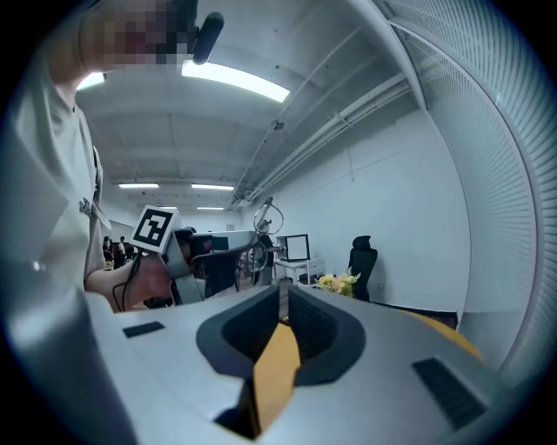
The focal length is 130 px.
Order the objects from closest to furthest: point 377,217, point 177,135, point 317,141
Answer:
point 377,217
point 317,141
point 177,135

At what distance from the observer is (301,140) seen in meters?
2.824

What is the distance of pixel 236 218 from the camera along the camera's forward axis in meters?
6.245

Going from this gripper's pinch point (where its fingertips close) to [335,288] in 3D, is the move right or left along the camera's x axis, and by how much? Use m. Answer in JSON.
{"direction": "right", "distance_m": 0.223}

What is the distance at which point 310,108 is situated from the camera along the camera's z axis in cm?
186.5

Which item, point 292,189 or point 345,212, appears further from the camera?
point 292,189

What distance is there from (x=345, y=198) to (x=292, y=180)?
1690 millimetres

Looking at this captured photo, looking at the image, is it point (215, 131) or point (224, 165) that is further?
point (224, 165)

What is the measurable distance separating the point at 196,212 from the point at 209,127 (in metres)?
4.393

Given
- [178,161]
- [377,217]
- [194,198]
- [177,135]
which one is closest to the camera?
[377,217]

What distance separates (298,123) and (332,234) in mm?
2245

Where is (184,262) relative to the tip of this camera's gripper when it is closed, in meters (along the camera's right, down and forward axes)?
(-0.122, 0.001, 0.035)

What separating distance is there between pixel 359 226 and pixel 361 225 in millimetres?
47

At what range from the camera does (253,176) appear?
4439 millimetres

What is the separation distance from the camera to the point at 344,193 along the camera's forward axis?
6.968 ft

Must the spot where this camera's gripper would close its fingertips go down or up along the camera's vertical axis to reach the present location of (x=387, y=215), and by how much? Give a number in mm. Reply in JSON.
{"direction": "up", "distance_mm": 129}

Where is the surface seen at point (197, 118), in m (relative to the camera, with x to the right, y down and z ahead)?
(-1.863, -2.224, 2.081)

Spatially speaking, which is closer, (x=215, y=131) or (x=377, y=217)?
(x=377, y=217)

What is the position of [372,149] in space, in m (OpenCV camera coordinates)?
(1.358, -1.117, 1.635)

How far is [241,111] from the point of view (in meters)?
2.116

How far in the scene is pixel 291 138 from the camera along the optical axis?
2891mm

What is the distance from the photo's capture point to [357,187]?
6.276 ft

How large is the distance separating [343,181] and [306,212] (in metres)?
1.092

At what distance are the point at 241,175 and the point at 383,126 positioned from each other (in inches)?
173.83

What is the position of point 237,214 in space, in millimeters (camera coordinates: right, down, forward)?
(-2298, -362, 6266)

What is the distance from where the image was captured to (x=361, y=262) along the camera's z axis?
1.486 m

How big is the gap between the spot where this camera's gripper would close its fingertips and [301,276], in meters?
2.275
